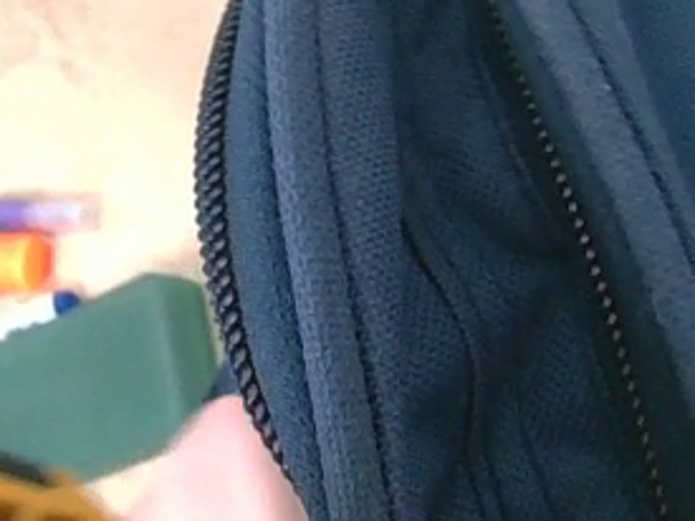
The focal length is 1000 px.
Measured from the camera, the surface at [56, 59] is 50.8 cm away.
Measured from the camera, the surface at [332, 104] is 8.5 cm away.
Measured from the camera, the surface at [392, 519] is 7.8 cm away.
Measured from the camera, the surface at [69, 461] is 42.6 cm away.
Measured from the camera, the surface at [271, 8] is 8.8 cm away.
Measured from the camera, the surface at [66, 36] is 50.8 cm away.
